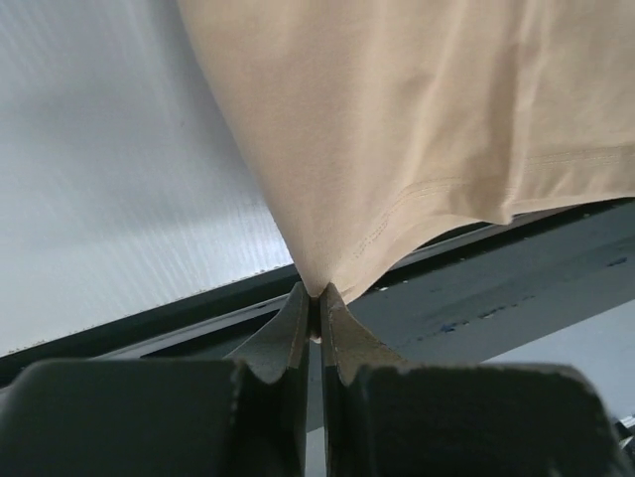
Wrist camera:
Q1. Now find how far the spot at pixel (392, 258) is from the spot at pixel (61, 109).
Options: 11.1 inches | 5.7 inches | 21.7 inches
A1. 5.7 inches

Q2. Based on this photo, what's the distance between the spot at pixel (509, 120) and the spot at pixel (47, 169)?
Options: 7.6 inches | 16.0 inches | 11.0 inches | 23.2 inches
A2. 7.6 inches

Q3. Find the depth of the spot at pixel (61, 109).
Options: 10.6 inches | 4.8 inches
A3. 4.8 inches

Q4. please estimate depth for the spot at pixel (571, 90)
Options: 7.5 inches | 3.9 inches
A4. 7.5 inches

